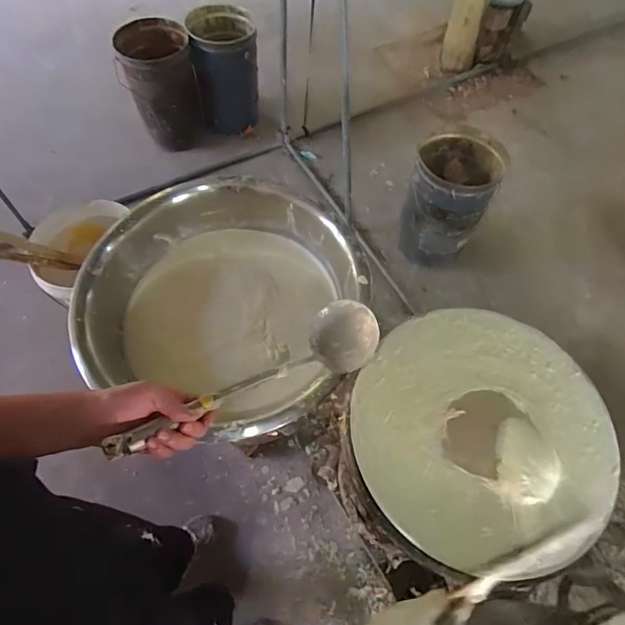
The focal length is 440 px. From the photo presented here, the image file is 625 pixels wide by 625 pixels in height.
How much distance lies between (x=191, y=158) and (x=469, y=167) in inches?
51.22

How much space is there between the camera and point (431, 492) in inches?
24.24

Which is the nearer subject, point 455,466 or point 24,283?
point 455,466

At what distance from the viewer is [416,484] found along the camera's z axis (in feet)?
2.047

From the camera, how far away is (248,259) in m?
1.017

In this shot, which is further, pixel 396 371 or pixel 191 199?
pixel 191 199

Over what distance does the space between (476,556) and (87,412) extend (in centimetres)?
51.0

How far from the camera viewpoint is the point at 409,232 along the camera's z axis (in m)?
1.666

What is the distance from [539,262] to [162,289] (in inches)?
64.02

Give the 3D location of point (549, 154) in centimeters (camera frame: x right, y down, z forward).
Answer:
(117.9, -78.4, 218.6)

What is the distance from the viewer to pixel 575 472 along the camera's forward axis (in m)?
0.623

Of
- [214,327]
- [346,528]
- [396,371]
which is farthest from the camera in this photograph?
[346,528]

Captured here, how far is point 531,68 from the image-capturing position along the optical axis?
2.380 m

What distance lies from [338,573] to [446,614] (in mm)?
865

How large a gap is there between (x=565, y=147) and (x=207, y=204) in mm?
2012

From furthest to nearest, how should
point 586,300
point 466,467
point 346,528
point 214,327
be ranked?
point 586,300
point 346,528
point 214,327
point 466,467

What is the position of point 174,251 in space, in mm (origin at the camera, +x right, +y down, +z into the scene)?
(-317, -139, 1011)

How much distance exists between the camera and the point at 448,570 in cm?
59.0

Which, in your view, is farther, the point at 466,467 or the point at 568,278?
the point at 568,278

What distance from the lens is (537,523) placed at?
0.598 meters

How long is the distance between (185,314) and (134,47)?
59.96 inches

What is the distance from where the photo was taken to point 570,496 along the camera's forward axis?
60.6 cm

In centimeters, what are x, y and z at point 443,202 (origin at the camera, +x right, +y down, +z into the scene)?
(44.4, -37.3, 148.7)
